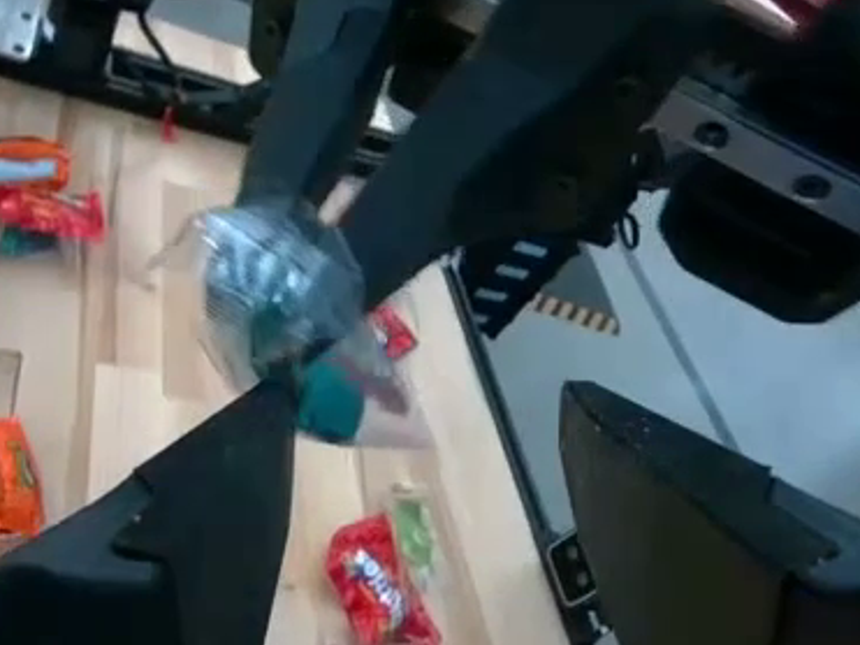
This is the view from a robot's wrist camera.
TCP to the red candy packet near (388, 618) along tool axis	0.246 metres
the small orange packet near (1, 474) separation from fingertips	0.350 metres
wrist-cam vertical offset from the tool axis to the red candy packet near (388, 618)	down: 0.277 metres
